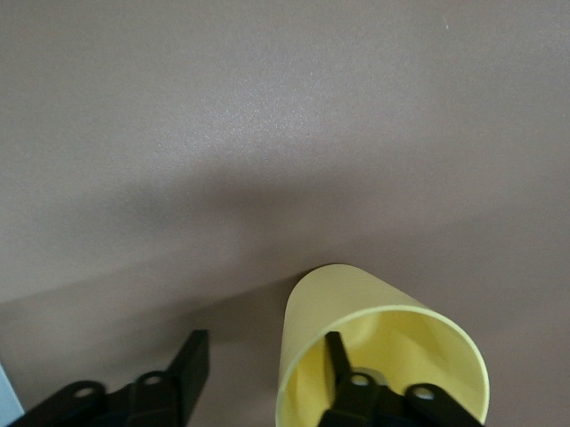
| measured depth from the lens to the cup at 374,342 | 194 millimetres |
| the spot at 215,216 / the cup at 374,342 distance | 114 millimetres |
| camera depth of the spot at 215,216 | 184 millimetres |
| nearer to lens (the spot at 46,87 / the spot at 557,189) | the spot at 46,87 |
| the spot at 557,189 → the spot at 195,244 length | 210 millimetres |
